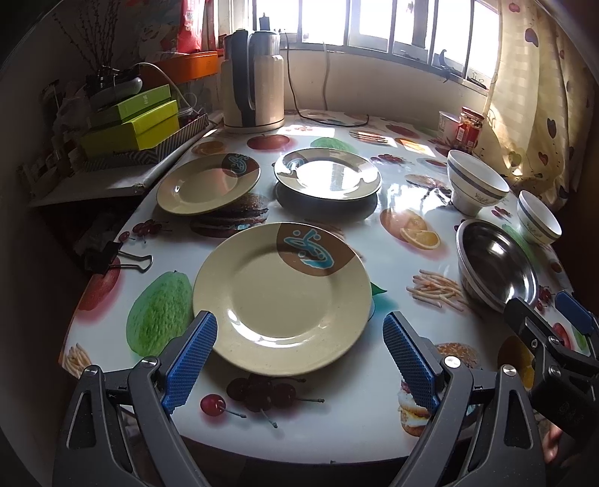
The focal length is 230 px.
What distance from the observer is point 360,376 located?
0.147 meters

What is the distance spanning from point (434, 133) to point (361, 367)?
73.4 centimetres

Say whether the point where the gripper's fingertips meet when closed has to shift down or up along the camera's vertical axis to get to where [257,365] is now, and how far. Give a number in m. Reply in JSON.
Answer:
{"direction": "down", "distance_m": 0.043}

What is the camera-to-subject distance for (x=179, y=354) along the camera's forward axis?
0.073m

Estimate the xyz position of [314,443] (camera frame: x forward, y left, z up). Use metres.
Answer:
(0.114, -0.011, -0.129)

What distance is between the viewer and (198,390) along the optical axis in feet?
0.445

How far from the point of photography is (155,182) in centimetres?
37.0

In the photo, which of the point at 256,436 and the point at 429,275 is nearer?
the point at 256,436

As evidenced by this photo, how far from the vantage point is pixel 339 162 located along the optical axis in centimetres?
33.3

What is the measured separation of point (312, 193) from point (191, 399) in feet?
0.794

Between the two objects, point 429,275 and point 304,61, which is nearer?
point 429,275

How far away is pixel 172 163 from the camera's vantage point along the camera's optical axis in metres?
0.408

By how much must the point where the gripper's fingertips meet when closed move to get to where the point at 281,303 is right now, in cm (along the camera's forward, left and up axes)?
(5.5, 1.3, -0.8)

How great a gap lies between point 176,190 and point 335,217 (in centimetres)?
21.9

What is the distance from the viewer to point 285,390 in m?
0.141

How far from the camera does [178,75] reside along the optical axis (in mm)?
397

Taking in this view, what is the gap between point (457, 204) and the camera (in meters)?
0.283

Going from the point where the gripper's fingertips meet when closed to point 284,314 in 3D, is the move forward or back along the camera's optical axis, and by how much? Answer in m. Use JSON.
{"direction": "forward", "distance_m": 0.048}

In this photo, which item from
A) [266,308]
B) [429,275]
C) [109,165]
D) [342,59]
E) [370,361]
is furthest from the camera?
[342,59]

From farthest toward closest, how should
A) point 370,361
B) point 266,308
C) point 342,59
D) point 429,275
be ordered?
point 342,59
point 429,275
point 266,308
point 370,361

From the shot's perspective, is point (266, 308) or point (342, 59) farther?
point (342, 59)

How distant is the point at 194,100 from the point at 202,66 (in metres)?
0.107

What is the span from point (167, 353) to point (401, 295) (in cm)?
19.0

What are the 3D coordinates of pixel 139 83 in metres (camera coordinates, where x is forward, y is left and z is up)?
(0.316, 0.355, 0.375)

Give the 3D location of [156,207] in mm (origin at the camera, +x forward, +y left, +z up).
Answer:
(276, 198, 62)

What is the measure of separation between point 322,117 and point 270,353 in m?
0.587

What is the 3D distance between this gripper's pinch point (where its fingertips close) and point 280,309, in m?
0.054
